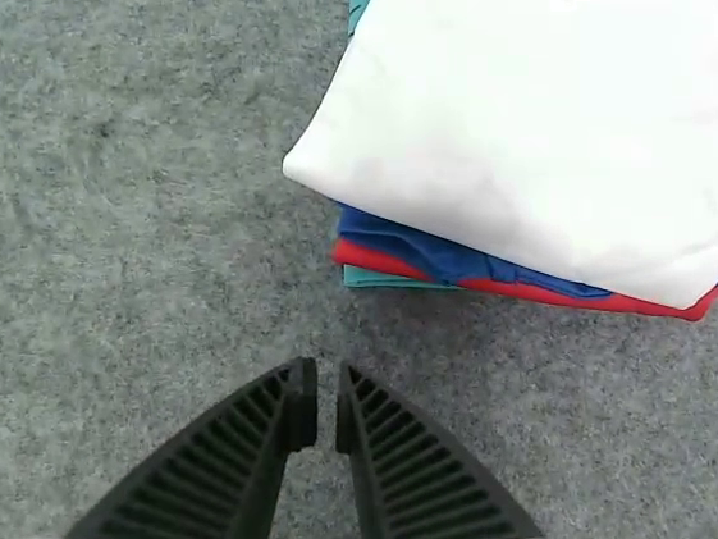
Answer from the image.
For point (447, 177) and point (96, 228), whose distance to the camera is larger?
point (96, 228)

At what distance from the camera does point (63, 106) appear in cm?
26.1

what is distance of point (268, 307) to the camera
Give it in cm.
23.3

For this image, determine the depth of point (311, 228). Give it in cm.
24.8

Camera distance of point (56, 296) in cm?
22.8

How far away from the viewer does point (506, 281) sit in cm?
20.9

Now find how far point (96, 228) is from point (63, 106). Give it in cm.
6.4

